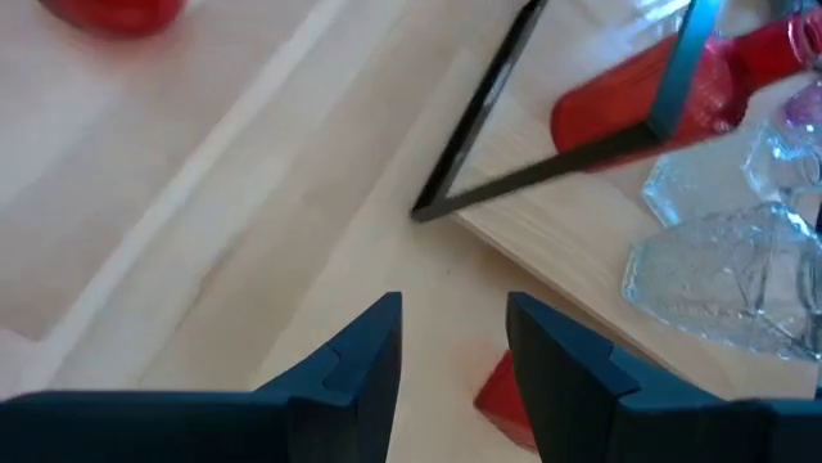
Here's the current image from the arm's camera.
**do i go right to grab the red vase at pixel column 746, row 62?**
Yes.

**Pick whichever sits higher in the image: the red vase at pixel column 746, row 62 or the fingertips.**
The red vase at pixel column 746, row 62.

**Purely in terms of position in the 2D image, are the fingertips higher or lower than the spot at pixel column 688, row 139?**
Lower.

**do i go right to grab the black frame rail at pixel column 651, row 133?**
Yes.

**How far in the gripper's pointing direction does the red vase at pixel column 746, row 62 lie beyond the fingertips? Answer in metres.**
Approx. 0.102 metres.

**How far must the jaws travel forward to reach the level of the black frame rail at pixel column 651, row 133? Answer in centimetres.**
Approx. 2.2 centimetres.

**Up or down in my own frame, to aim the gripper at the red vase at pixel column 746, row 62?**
Up.

